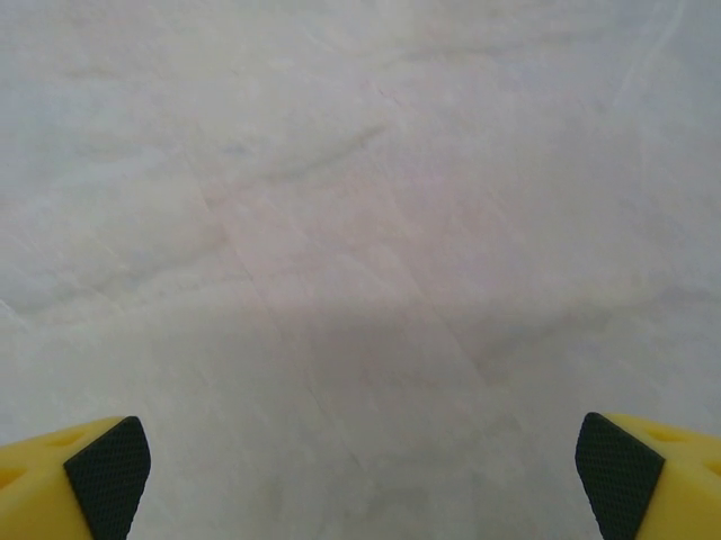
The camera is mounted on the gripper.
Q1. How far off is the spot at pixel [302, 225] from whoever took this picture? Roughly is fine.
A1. 0.20 m

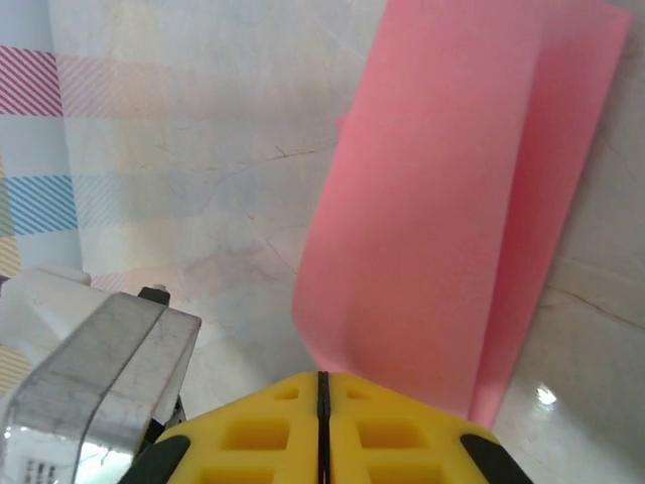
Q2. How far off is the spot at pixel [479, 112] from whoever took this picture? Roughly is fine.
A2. 0.09 m

